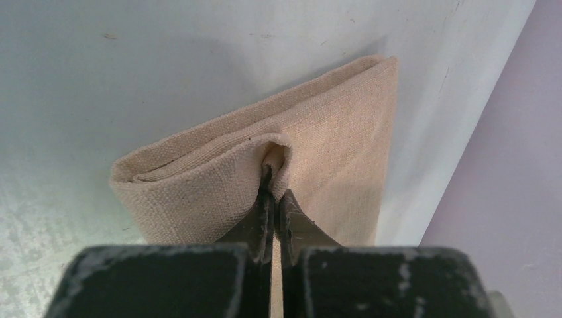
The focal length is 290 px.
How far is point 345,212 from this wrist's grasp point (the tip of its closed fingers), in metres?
0.080

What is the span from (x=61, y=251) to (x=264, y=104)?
90 mm

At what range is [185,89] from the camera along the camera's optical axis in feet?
0.323

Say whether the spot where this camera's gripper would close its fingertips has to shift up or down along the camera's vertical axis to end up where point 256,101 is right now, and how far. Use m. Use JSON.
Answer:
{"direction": "up", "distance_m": 0.043}

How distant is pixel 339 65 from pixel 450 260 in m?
0.135

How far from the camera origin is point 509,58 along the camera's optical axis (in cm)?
45.9

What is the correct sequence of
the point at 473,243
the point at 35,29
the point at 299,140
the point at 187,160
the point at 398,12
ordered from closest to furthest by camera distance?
1. the point at 35,29
2. the point at 187,160
3. the point at 299,140
4. the point at 398,12
5. the point at 473,243

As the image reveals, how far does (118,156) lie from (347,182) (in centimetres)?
14.1

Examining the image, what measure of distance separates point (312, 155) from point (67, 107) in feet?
0.352

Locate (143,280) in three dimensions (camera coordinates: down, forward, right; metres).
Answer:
(0.013, 0.031, -0.015)

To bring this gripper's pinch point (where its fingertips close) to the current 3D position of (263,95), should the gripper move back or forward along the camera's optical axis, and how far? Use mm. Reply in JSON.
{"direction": "back", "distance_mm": 26}

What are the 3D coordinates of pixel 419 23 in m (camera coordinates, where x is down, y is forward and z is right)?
(-0.093, 0.192, 0.094)

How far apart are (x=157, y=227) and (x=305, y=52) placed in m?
0.096

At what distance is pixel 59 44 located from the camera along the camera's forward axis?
0.070 metres

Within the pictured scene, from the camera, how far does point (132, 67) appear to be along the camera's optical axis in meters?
0.084

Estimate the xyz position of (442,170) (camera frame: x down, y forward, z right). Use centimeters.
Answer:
(1.6, 43.6, 24.6)

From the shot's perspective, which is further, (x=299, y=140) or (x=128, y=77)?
(x=299, y=140)

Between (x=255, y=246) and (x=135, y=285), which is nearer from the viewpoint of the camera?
(x=135, y=285)

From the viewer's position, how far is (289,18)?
116mm

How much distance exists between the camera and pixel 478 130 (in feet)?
1.670

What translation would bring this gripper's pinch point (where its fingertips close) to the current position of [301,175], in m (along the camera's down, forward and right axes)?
(-0.010, 0.007, 0.012)

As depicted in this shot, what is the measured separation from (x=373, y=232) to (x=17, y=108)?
9.68 inches

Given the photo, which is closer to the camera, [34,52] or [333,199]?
[34,52]

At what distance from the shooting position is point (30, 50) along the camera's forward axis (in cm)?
6.8

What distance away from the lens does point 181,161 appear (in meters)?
0.104

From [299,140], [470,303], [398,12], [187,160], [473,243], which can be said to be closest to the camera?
[470,303]

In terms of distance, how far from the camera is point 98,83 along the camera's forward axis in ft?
0.262
